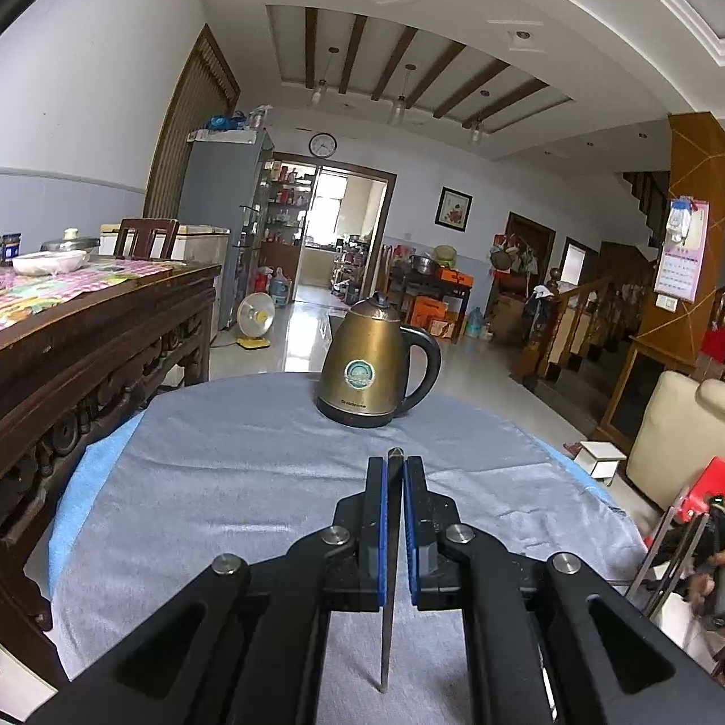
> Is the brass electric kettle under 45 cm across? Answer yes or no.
yes
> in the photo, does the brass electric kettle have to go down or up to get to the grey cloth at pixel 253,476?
down
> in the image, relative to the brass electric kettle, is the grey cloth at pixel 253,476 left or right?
left
